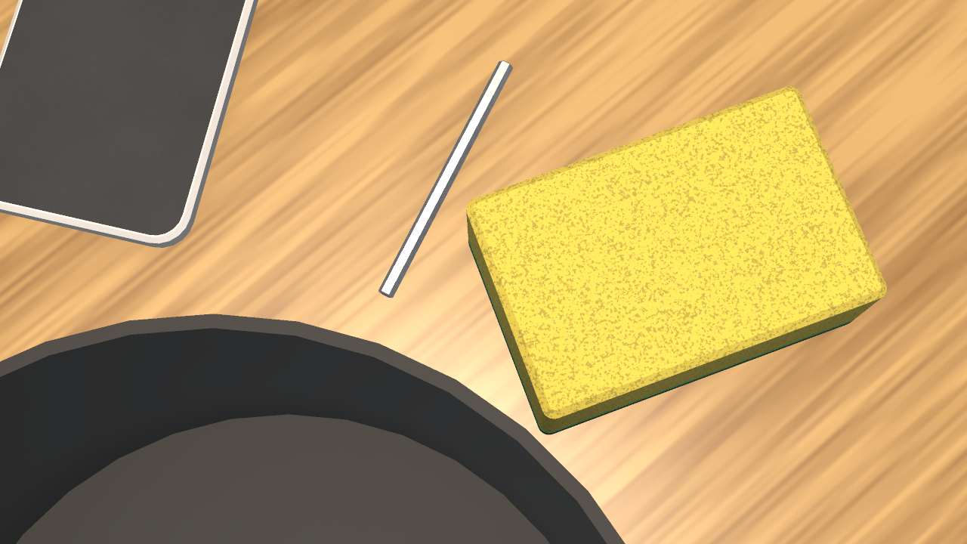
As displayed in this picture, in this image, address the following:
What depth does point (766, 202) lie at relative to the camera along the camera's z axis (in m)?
0.374

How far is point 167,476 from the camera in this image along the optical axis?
0.392 meters

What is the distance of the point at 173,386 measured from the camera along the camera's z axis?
0.341 metres

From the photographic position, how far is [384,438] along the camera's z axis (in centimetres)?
39.4

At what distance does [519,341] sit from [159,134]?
12.7 cm

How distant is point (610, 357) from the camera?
365mm

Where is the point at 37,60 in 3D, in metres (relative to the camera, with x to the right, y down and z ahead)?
(-0.132, -0.062, 0.416)

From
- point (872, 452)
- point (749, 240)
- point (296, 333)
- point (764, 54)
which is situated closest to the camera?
point (296, 333)

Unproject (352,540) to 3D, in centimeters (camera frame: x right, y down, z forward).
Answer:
(-3.6, 7.4, 38.8)

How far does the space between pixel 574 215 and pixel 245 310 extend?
4.02 inches

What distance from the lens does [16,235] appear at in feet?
1.353

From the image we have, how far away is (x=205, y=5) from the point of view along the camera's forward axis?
0.420 m

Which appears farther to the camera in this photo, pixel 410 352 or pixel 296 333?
pixel 410 352

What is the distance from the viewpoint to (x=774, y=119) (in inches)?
14.94

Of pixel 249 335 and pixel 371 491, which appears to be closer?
pixel 249 335

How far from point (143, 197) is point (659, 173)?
0.487ft

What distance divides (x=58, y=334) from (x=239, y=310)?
0.052 m
